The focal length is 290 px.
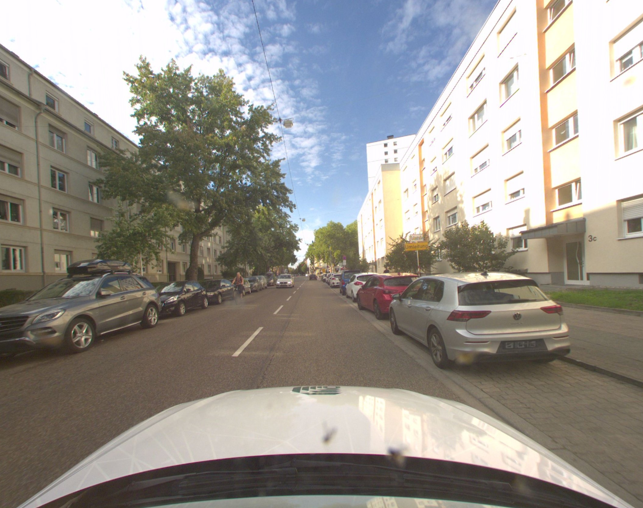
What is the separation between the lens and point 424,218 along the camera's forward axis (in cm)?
3265

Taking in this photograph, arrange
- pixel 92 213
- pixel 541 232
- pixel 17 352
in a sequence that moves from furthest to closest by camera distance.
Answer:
pixel 92 213 > pixel 541 232 > pixel 17 352

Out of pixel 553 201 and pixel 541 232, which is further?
pixel 553 201

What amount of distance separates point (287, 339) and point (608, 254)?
12.3m

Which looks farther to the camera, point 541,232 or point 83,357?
point 541,232

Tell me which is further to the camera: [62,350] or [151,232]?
[151,232]

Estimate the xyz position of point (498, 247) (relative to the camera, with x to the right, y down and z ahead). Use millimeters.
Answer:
(9309, -308, 15994)

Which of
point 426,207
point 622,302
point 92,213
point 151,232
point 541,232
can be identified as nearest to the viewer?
point 622,302

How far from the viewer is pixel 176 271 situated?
40495 mm

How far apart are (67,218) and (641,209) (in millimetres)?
32624

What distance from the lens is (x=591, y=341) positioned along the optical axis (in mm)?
5331

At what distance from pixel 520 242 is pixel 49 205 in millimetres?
31034

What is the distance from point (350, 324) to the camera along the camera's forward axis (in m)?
8.72

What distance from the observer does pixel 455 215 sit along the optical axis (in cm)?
2556

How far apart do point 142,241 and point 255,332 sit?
555 inches

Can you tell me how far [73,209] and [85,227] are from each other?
1699mm

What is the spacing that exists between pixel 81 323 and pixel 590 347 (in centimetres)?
984

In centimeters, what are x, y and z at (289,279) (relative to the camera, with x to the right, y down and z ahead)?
(-368, 287, 3265)

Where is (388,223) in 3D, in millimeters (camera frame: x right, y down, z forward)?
(9117, -3954, 41160)

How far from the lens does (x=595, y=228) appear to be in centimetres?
1173

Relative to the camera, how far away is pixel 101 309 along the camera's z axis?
22.7 feet

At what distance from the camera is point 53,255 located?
20.5 metres

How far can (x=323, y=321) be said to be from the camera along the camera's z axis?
9.33 metres
